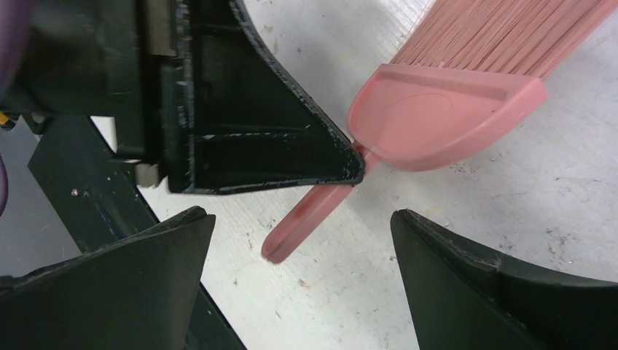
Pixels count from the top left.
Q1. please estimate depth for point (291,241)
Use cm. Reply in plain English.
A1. Point (291,241) lies at roughly 16.8 centimeters from the camera.

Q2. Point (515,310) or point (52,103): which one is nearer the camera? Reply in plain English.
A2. Between point (52,103) and point (515,310), the nearer to the camera turns out to be point (515,310).

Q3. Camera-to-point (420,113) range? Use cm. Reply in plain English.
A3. The camera's distance to point (420,113) comes out to 14.1 centimeters.

